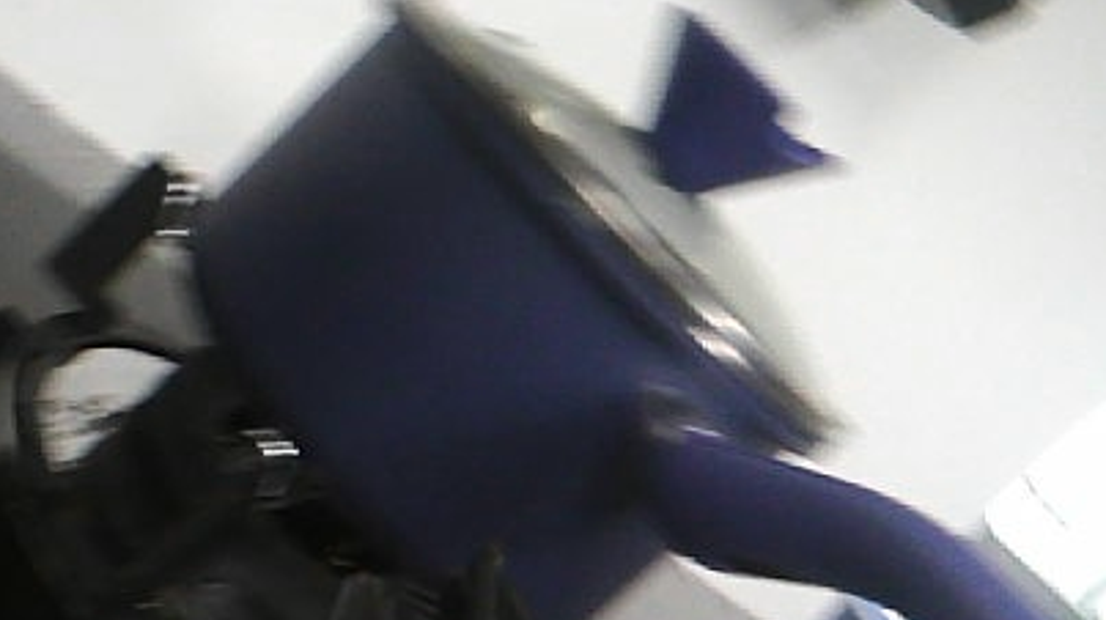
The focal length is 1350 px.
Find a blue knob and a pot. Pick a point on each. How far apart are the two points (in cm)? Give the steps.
Blue knob: pixel (723, 122), depth ≈ 33.9 cm
Pot: pixel (459, 349), depth ≈ 29.4 cm
Gap across the image ≈ 8.7 cm
Depth gap = 33.9 - 29.4 = 4.5 cm
Straight-line distance = sqrt(gap across the image^2 + depth gap^2) = sqrt(8.7^2 + 4.5^2) = 9.8 cm
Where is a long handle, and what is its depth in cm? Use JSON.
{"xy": [920, 580], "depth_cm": 23.3}
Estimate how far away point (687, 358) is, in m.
0.29
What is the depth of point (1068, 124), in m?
0.75
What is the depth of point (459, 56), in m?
0.31
